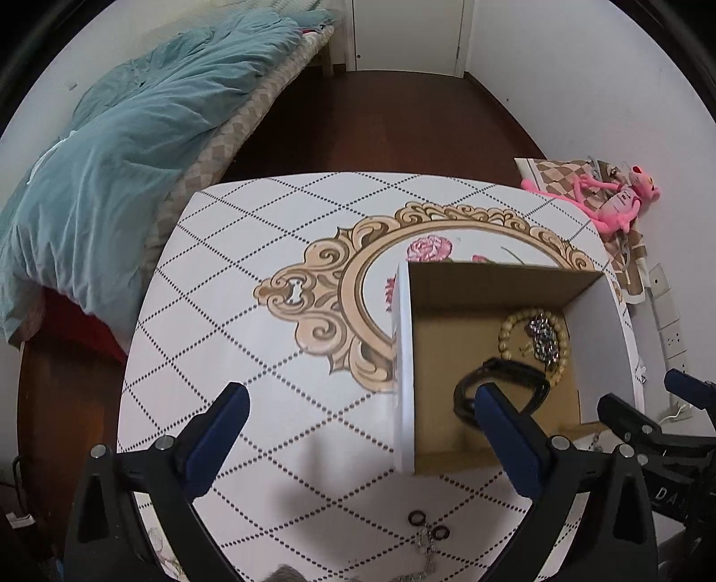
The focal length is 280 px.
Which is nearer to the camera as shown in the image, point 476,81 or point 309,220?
point 309,220

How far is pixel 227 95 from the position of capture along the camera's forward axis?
0.36 metres

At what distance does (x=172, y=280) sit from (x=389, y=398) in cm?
25.1

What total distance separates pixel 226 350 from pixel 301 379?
7.4 cm

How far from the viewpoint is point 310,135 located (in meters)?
1.11

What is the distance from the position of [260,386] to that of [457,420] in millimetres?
156

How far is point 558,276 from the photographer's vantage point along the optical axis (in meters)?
0.17

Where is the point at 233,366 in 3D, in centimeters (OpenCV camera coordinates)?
(-10.7, 5.2, 20.9)

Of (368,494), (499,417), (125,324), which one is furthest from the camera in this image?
(125,324)

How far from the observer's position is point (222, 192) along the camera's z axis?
12.00 inches

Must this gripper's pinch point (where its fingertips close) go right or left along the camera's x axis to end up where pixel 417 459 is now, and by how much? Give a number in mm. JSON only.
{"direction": "right", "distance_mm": 36}

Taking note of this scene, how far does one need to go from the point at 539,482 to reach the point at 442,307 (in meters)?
0.17

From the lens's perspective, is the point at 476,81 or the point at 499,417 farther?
the point at 476,81

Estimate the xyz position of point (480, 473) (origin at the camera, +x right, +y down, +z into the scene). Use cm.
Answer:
(9.3, 13.0, 16.8)

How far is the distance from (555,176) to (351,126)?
955 millimetres

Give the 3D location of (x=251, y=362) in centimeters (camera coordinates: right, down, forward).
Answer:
(-9.0, 4.8, 21.1)

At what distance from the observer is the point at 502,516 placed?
148 mm

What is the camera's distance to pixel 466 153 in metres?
1.05

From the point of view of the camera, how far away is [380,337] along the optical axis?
219 mm

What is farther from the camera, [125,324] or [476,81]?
[476,81]

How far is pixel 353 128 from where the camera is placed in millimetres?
1133

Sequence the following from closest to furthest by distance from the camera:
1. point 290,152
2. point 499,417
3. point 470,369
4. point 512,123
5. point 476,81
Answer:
point 499,417 < point 470,369 < point 290,152 < point 512,123 < point 476,81

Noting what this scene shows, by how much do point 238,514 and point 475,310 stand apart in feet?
0.86

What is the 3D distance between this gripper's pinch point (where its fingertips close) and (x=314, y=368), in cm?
8.8

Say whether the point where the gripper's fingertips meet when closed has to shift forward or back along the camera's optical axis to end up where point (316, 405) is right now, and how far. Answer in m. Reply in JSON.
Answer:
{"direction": "forward", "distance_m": 0.066}

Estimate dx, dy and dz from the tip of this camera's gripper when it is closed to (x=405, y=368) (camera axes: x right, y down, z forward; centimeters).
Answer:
(2.3, -0.2, 0.5)

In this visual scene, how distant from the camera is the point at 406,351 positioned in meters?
0.14
